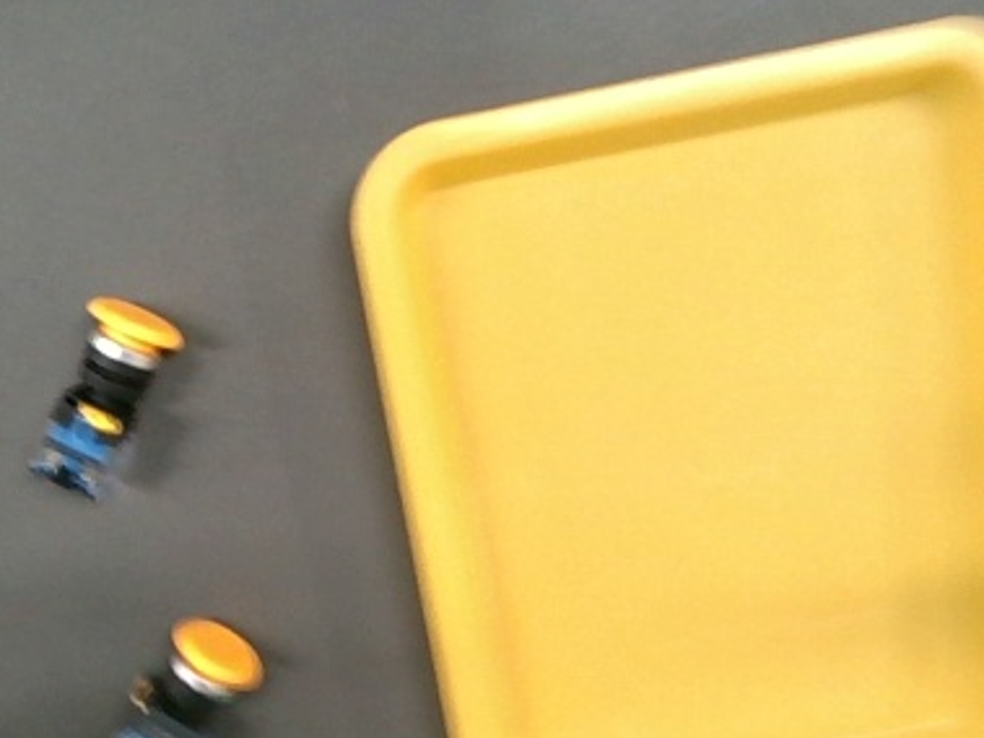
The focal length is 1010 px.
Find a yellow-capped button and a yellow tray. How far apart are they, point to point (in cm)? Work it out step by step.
Yellow-capped button: at (206, 643), depth ≈ 45.6 cm
Yellow tray: at (715, 320), depth ≈ 42.7 cm
Difference across the image ≈ 26.2 cm
Depth difference = 45.6 - 42.7 = 2.9 cm
Straight-line distance = √(difference across the image² + depth difference²) = √(26.2² + 2.9²) = 26.4 cm
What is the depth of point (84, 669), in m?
0.477
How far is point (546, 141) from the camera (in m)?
0.386
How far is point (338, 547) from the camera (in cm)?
45.9
